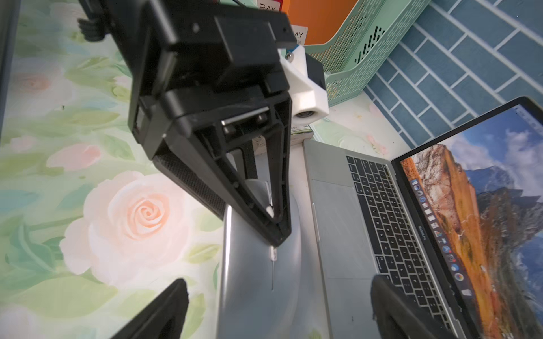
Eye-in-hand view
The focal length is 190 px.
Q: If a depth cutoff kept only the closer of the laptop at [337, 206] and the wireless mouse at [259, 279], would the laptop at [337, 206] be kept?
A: no
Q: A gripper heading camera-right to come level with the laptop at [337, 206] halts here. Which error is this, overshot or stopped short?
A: stopped short
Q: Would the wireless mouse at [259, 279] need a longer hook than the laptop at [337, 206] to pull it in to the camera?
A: no
